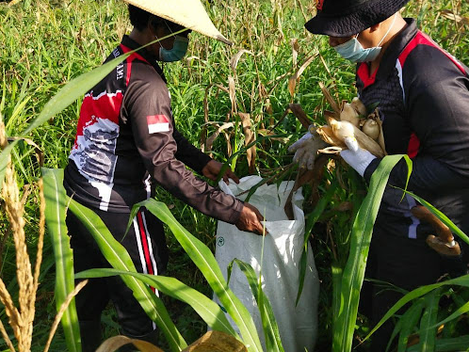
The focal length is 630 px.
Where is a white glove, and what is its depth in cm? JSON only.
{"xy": [357, 156], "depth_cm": 184.2}
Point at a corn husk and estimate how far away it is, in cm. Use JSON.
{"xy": [344, 132], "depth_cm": 185.8}
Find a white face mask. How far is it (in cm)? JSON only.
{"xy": [359, 50], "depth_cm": 190.1}
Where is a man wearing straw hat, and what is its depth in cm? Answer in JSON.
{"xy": [140, 150], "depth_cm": 202.8}
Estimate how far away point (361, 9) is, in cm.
184.3
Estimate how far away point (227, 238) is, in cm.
213.9
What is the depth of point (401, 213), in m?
1.884
